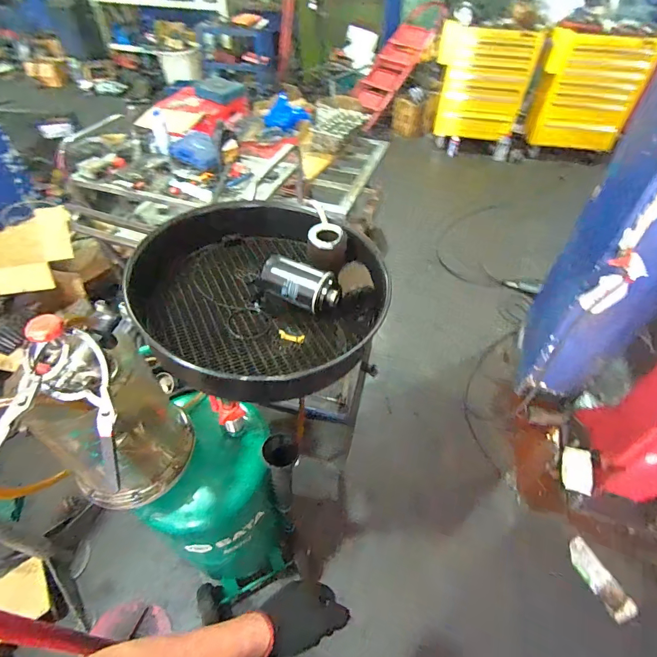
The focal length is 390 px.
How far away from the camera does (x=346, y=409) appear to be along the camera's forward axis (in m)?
1.716

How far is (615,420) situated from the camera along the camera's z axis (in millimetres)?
1563

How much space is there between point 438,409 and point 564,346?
2.044ft

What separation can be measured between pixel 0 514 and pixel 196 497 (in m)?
1.188

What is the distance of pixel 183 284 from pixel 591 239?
5.005 feet

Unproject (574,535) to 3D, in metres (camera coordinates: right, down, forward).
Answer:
(0.983, 0.827, 1.541)

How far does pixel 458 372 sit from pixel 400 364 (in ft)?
0.997

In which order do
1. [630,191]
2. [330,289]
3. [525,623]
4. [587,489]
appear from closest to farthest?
[330,289] < [630,191] < [525,623] < [587,489]

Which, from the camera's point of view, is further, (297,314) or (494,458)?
(494,458)

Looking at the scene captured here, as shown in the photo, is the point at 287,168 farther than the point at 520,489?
Yes

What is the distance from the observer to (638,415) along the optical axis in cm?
144.3

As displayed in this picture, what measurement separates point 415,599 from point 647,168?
171.5 cm

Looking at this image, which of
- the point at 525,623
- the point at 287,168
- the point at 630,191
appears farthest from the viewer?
the point at 287,168

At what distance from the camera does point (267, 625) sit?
1.597 ft

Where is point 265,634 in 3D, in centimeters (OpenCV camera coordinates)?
(-7.8, 37.8, 47.7)

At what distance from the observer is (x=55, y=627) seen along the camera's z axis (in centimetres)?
133.6

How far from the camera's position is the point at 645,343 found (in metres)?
2.215

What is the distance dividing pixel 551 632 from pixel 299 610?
0.927 metres

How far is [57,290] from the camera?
6.749ft

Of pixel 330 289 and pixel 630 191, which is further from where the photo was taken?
pixel 630 191

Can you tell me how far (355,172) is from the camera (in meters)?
2.409

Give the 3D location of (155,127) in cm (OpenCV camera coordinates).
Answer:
(-85.7, -99.6, 191.2)

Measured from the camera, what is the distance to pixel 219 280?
0.727 meters
